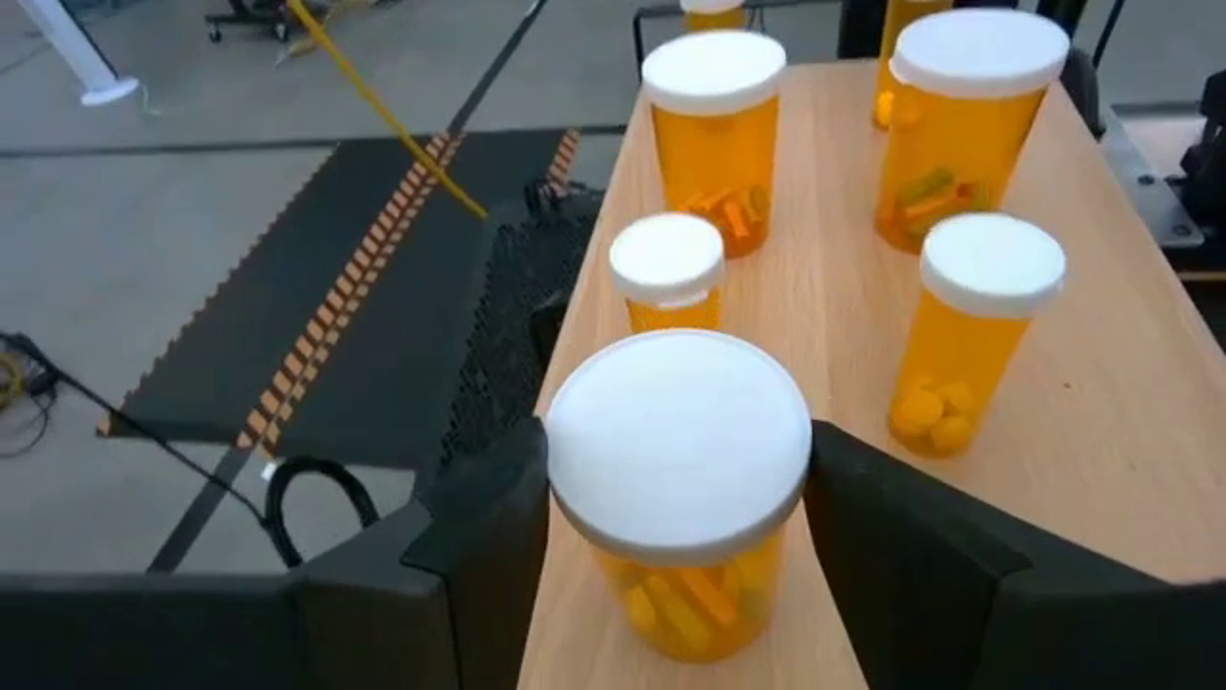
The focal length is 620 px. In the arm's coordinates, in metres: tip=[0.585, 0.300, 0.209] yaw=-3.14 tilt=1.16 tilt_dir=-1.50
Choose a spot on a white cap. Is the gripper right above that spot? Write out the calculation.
White cap: pixel (575, 480)
Spot straight below the gripper: (675, 460)
Error right in the picture ≈ -0.015 m
Error up in the picture ≈ -0.010 m
Picture right, in the arm's axes = (cos(yaw), sin(yaw)) = (cos(-3.14), sin(-3.14)) = (-1.000, -0.002)
Picture up, in the arm's axes = (-sin(yaw), cos(yaw)) = (0.002, -1.000)
Move = error right × picture right + error up × picture up = -0.015 × (-1.000, -0.002) + (-0.010) × (0.002, -1.000) = (0.015, 0.010) m
New position = tip + move = (0.585, 0.300) + (0.015, 0.010) = (0.600, 0.310) m
Length of the move = √(0.015² + 0.010²) = 0.018 m
Lined up (within 0.02 m)? 0.018 < 0.02, so yes
